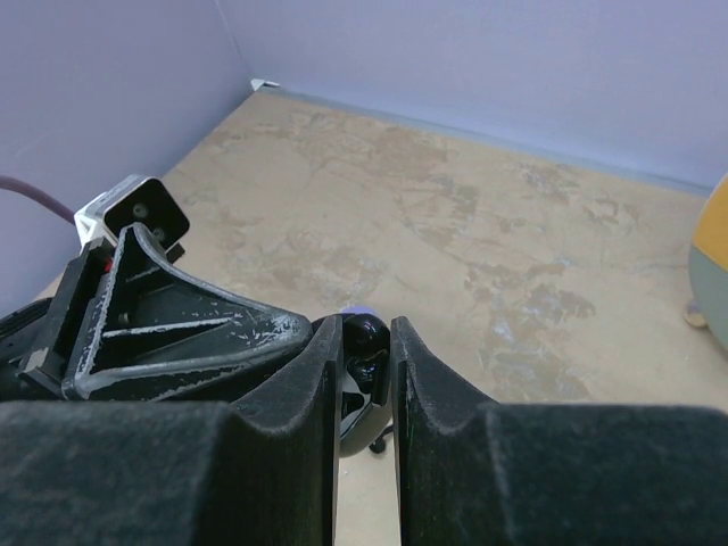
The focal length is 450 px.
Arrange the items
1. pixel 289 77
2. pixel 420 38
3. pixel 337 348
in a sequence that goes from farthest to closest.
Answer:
pixel 289 77 > pixel 420 38 > pixel 337 348

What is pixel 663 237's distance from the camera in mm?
453

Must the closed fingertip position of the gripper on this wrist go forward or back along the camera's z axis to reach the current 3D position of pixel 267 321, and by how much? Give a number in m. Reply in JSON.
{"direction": "forward", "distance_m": 0.023}

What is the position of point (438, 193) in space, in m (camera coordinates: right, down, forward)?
(0.081, -0.103, 0.542)

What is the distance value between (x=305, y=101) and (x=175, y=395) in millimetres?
633

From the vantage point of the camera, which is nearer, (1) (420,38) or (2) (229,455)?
(2) (229,455)

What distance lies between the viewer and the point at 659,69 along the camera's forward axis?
1.416ft

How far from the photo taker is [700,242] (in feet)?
1.08

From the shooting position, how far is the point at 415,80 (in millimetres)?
604

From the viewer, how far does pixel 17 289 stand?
578 mm

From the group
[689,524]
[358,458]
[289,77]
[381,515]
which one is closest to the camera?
[689,524]

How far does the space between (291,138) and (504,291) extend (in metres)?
0.39

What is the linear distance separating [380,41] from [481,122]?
17.2 centimetres

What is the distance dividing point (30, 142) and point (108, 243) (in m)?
0.46

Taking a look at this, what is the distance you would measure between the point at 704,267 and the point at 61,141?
2.336ft

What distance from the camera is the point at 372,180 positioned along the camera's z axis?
0.58 meters

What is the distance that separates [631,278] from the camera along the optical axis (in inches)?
17.06

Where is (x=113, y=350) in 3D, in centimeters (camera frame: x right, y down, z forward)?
(-9.8, 2.7, 16.8)

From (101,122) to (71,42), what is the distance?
97 mm

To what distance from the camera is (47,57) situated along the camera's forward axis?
52.5 centimetres

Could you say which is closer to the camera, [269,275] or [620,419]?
[620,419]

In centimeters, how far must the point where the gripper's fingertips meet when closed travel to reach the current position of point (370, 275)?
34.1

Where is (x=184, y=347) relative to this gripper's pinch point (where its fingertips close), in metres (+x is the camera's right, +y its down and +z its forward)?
(-0.071, 0.011, 0.023)

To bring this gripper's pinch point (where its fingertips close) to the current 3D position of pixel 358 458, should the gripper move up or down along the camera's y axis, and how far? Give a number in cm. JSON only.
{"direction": "down", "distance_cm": 13.9}

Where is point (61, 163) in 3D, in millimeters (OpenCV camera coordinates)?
(-404, -151, 575)

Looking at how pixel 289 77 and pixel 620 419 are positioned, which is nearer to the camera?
pixel 620 419

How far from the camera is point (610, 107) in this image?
1.599 feet
